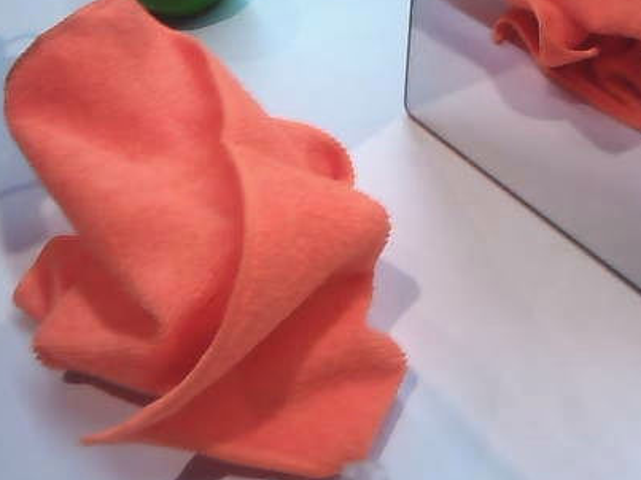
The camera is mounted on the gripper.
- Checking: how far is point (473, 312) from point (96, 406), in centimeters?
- 16.0 centimetres
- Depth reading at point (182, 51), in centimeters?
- 34.6 centimetres
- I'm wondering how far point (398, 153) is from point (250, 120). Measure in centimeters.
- 10.6 centimetres
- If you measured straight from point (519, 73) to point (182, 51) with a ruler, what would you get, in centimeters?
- 15.7 centimetres
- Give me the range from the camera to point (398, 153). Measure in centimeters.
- 36.8 centimetres
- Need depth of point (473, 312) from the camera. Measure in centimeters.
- 30.9 centimetres
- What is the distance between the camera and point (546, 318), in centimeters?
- 30.3 centimetres
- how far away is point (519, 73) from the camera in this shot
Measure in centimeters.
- 30.2 centimetres
